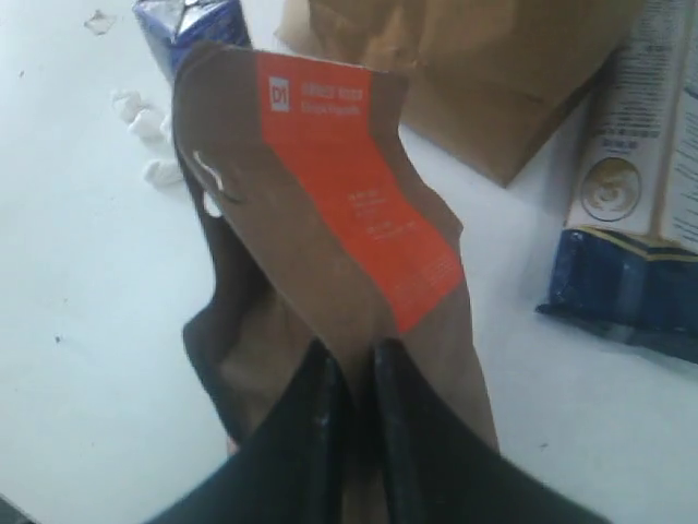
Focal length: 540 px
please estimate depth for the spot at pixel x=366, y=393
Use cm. 10.5 centimeters, roughly.
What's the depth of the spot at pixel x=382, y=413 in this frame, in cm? 8.7 centimeters, roughly.
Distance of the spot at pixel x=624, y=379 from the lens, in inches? Looks like 11.8 inches.
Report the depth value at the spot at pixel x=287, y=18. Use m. It's 0.427 meters away.
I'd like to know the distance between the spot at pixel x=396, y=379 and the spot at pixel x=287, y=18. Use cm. That's roughly 39.1 centimeters.
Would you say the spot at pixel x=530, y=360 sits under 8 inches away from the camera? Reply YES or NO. NO
